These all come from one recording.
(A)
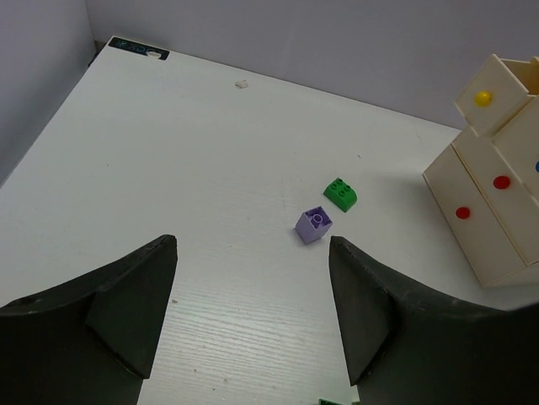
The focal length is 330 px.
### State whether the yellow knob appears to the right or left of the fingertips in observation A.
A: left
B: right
B

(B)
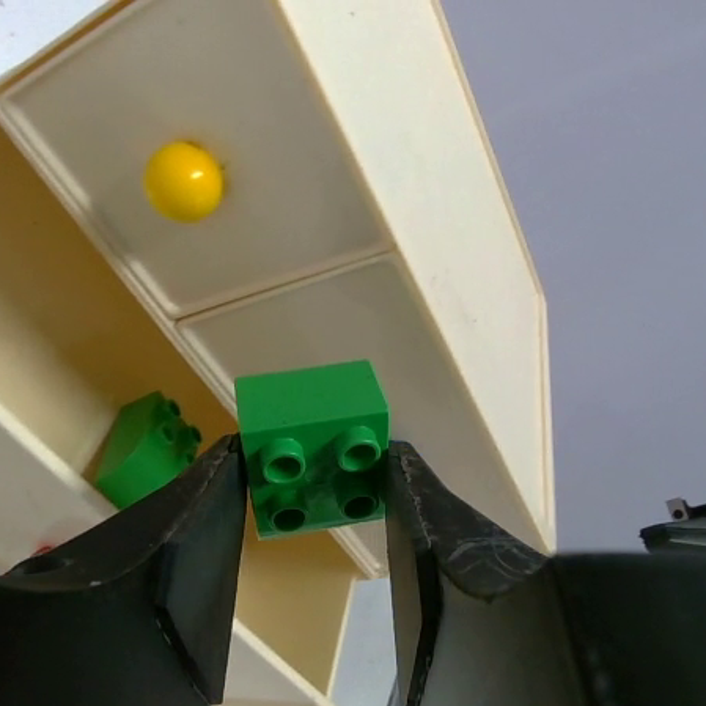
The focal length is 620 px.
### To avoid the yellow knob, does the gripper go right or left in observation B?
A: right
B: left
A

